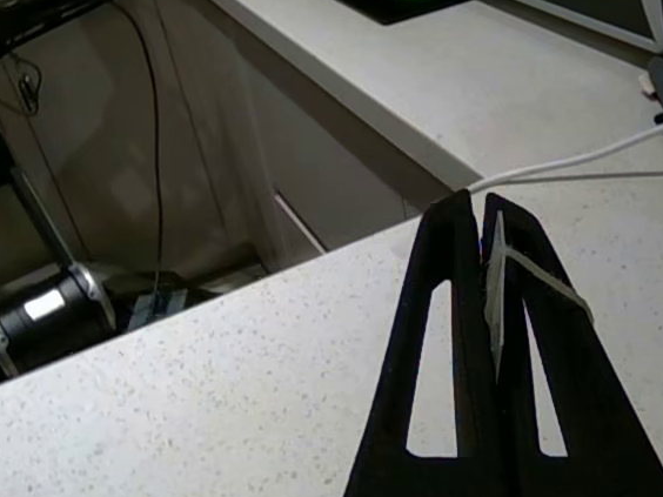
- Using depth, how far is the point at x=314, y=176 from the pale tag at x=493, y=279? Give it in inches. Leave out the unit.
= 40.7
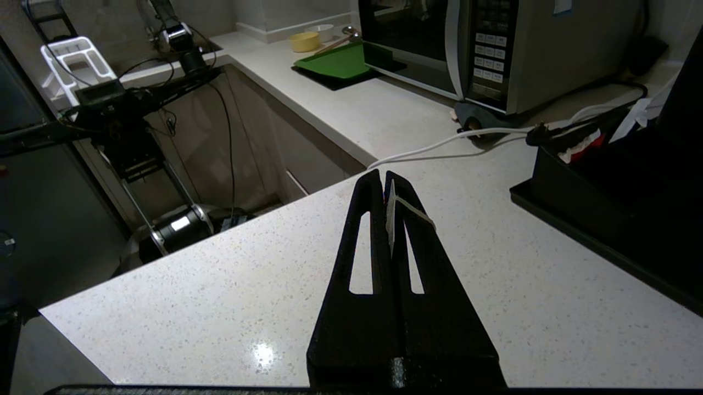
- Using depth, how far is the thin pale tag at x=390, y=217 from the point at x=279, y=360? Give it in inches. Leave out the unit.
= 11.7
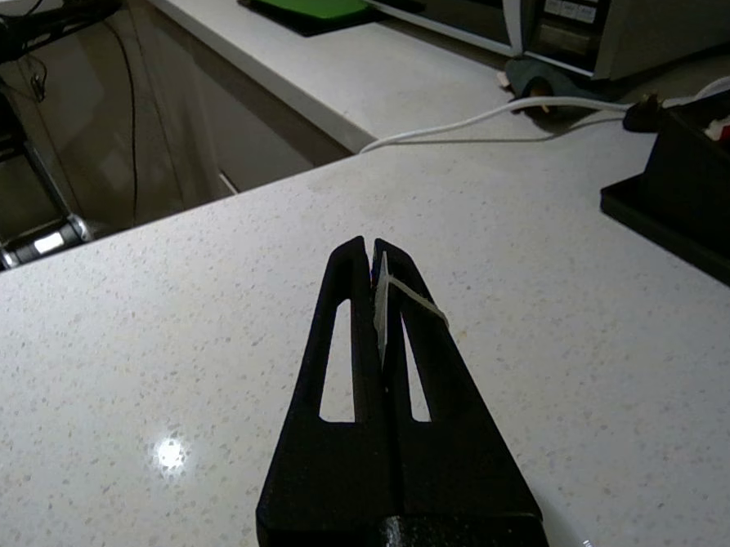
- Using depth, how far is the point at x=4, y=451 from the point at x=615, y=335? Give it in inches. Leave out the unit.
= 14.8
